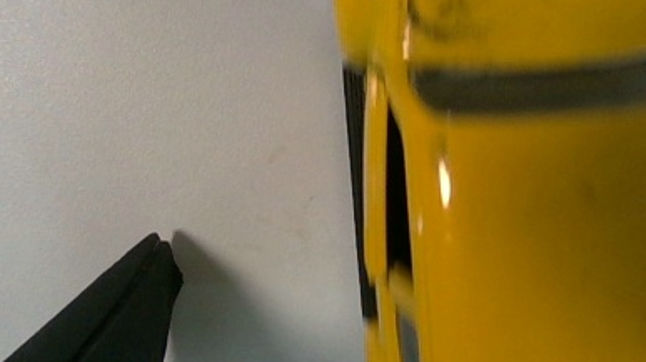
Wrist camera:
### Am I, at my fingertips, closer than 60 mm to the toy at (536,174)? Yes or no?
yes

